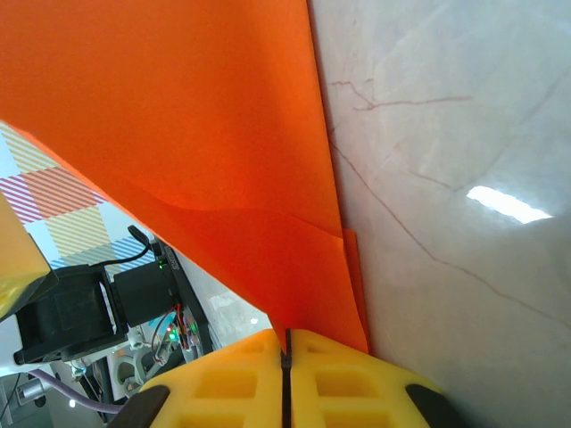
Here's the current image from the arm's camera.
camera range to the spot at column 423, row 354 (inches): 2.5
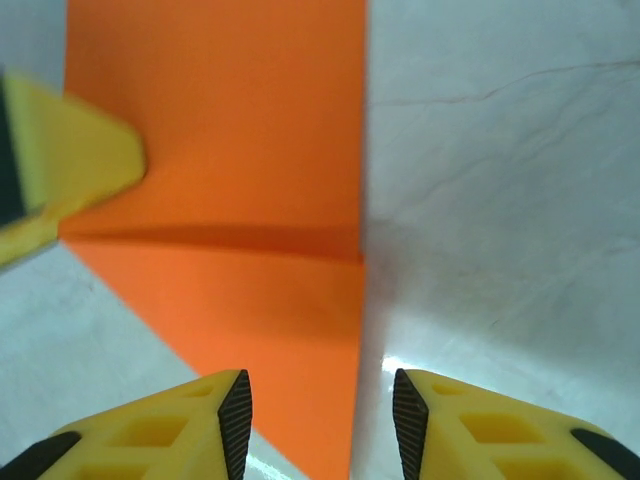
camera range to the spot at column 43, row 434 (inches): 9.3
